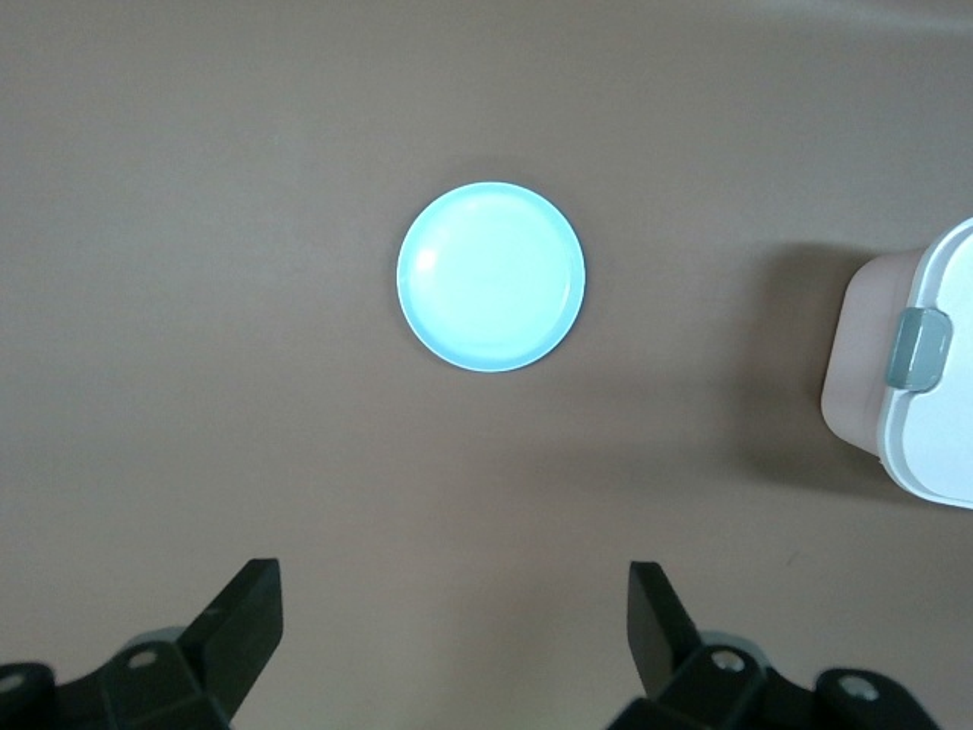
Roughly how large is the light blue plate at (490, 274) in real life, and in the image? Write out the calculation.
True size: about 18.8 cm
Opposite edges: (396, 277), (586, 277)
Size in the image = 586 - 396 = 190 px
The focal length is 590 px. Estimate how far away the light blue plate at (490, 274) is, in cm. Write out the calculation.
Distance from the camera = focal length * true size / size in the image = 590 * 18.8 / 190 = 58.4 cm
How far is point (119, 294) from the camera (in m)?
0.593
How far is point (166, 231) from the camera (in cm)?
58.7
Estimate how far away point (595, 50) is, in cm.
57.8
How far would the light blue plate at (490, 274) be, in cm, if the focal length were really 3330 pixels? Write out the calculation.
Distance from the camera = focal length * true size / size in the image = 3330 * 18.8 / 190 = 329.5 cm
